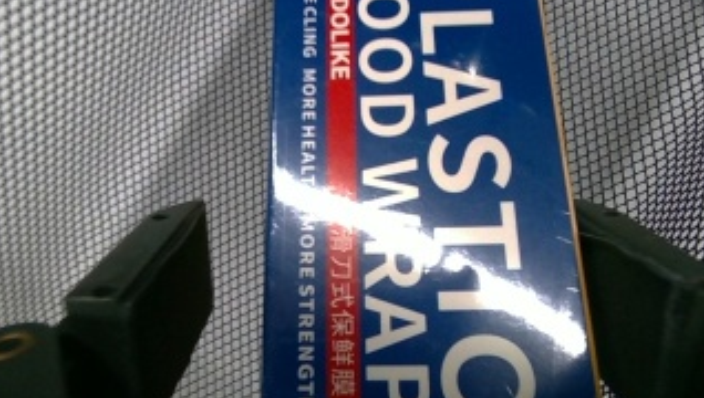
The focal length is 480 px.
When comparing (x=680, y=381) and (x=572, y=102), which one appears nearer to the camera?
(x=680, y=381)

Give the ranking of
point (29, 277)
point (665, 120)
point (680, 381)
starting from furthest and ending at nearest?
1. point (29, 277)
2. point (665, 120)
3. point (680, 381)

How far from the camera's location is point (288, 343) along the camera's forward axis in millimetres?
72

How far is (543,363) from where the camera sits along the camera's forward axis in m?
0.071

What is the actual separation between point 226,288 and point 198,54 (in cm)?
9.7

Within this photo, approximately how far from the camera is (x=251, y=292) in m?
0.186

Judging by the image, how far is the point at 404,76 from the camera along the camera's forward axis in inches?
3.21

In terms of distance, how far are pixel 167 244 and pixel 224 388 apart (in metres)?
0.122

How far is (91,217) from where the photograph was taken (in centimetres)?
19.8

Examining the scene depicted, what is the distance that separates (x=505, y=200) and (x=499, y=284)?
0.043 ft

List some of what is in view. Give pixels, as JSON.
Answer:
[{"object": "box", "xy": [423, 206]}]

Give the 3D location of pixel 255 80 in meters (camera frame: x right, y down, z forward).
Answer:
(-0.039, -0.047, 0.191)

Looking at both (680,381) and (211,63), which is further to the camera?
(211,63)

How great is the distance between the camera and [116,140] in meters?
0.199

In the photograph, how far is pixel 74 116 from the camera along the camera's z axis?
20.1 cm

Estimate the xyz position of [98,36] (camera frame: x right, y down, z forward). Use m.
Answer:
(-0.108, -0.070, 0.201)

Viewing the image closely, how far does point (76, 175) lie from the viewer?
0.200 meters

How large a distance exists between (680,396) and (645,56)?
0.483 feet
